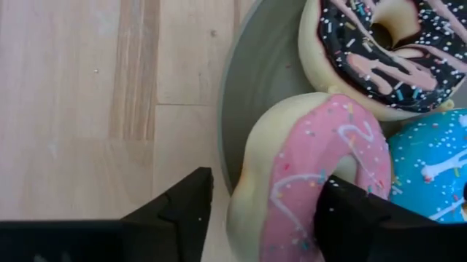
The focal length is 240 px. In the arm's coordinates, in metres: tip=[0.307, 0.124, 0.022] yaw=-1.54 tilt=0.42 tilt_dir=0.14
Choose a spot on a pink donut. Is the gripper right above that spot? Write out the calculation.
Pink donut: pixel (314, 181)
Spot straight below the gripper: (258, 172)
Gap right in the image ≈ 0.016 m
Gap up in the image ≈ 0.002 m
Image right, in the arm's axes = (cos(yaw), sin(yaw)) = (cos(-1.54), sin(-1.54)) = (0.031, -1.000)
Image up, in the arm's axes = (-sin(yaw), cos(yaw)) = (1.000, 0.031)
Move = gap right · image right + gap up · image up = 0.016 · (0.031, -1.000) + 0.002 · (1.000, 0.031) = (0.002, -0.016) m
New position = tip + move = (0.307, 0.124) + (0.002, -0.016) = (0.309, 0.108) m
Length of the move = √(0.002² + (-0.016)²) = 0.016 m
Lined up (within 0.02 m)? 0.016 < 0.02, so yes
